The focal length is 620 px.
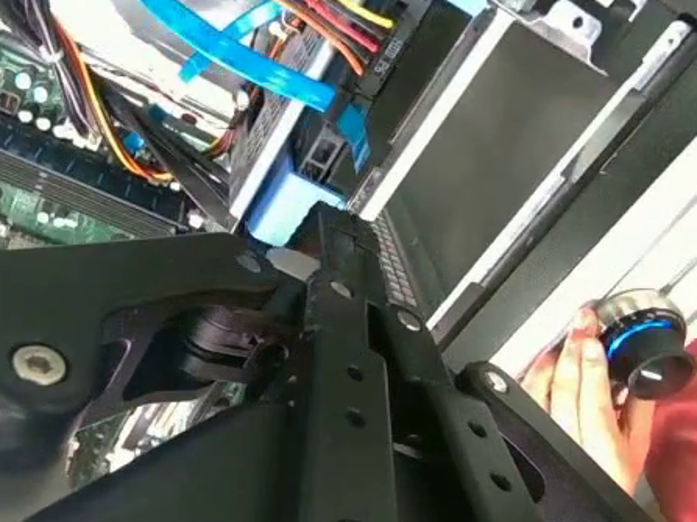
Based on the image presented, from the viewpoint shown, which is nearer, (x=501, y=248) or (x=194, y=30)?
(x=194, y=30)

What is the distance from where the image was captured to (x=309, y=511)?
6.3cm

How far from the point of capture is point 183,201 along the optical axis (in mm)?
338

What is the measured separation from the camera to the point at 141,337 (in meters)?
0.093

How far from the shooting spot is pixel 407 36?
18.0 cm

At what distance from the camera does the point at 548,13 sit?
180 mm

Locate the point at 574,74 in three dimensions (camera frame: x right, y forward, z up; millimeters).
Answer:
(81, 231, 67)

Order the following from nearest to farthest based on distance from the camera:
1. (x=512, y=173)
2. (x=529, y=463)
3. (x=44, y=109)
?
(x=529, y=463)
(x=512, y=173)
(x=44, y=109)

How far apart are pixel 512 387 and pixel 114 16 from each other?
0.282 meters

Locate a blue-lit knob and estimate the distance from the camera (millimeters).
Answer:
(640,346), 433 millimeters

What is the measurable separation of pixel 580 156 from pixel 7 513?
183mm

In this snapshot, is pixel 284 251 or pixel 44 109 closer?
pixel 284 251

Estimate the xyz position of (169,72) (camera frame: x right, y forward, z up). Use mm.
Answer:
(-96, 325, 101)

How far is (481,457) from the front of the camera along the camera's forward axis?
87mm

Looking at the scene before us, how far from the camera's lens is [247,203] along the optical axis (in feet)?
0.695

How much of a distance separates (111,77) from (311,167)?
17.7 centimetres

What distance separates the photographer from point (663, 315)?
440mm

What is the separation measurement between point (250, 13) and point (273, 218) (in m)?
0.098
